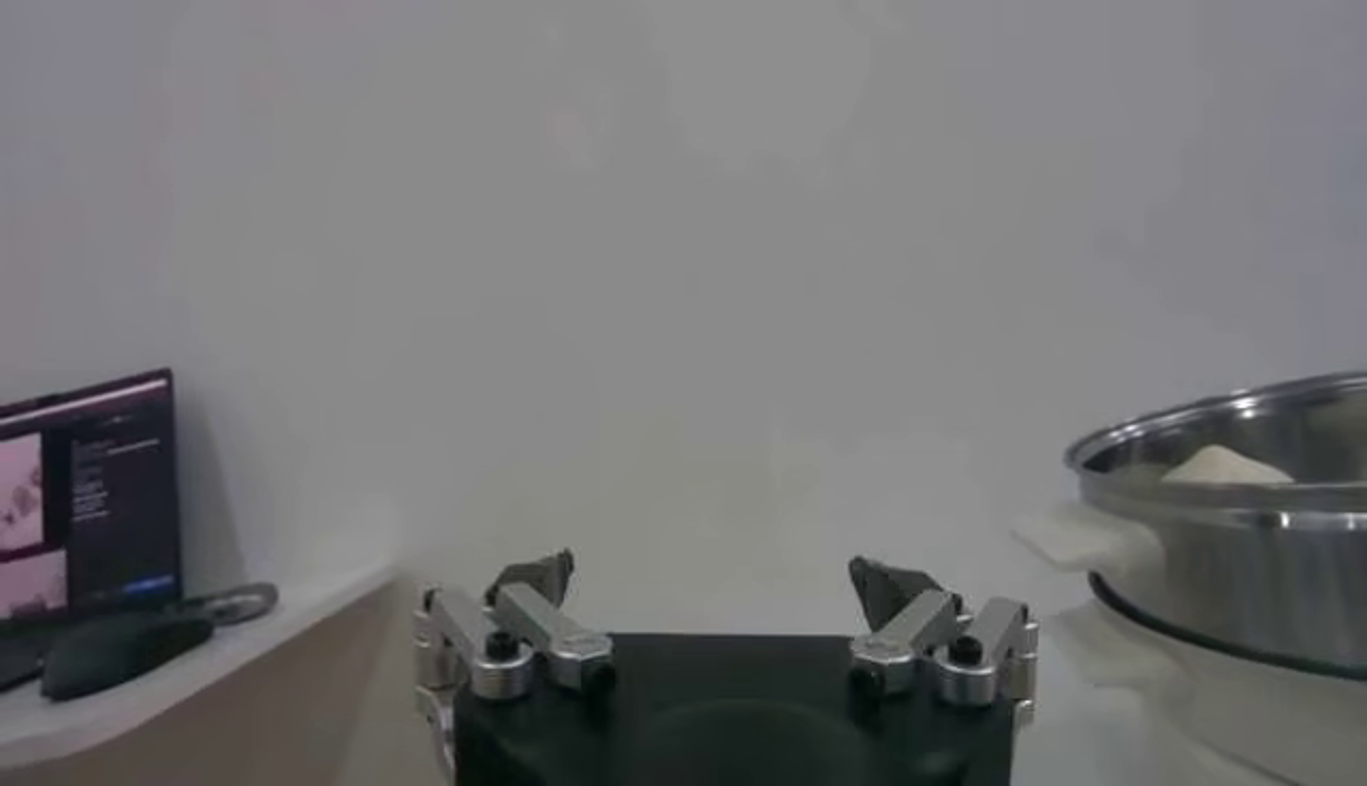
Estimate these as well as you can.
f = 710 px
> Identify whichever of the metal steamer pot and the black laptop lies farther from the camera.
black laptop
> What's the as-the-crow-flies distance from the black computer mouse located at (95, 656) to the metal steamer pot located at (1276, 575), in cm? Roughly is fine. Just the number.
66
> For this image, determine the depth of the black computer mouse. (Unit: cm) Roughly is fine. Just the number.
46
